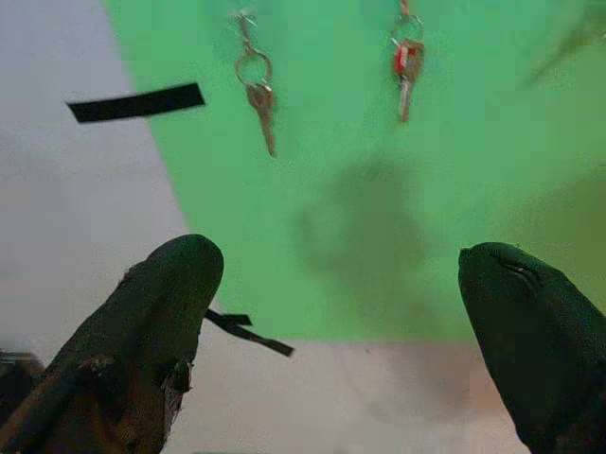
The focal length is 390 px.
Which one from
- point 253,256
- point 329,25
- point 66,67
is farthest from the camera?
point 253,256

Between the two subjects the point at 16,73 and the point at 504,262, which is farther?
the point at 16,73

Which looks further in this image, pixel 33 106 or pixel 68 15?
pixel 33 106

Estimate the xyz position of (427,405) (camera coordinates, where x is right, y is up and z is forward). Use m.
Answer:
(0.137, -0.198, 0.424)

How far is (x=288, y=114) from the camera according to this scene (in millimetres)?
262

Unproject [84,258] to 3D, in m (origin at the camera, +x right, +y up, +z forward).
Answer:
(-0.215, -0.031, 0.374)

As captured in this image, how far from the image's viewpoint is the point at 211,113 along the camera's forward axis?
26.9 centimetres

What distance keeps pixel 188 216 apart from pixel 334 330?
0.177m

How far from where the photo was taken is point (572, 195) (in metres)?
0.265

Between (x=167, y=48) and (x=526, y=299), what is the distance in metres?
0.256

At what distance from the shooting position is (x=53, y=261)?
15.10 inches

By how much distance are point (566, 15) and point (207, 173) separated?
0.817 feet

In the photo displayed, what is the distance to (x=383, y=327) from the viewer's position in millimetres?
365

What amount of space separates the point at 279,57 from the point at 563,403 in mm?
233

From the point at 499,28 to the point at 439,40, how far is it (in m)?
0.033

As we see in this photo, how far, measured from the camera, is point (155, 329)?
7.0cm

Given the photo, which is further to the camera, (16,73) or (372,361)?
(372,361)

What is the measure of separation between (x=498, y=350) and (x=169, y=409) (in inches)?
2.71

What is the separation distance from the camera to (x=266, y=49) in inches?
9.49

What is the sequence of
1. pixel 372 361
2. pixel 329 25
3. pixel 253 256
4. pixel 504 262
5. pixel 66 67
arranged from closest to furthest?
1. pixel 504 262
2. pixel 329 25
3. pixel 66 67
4. pixel 253 256
5. pixel 372 361

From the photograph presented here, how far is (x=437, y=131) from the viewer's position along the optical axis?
0.837 ft

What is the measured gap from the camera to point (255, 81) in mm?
252

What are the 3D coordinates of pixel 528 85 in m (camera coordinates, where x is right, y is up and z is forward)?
(0.137, 0.087, 0.232)
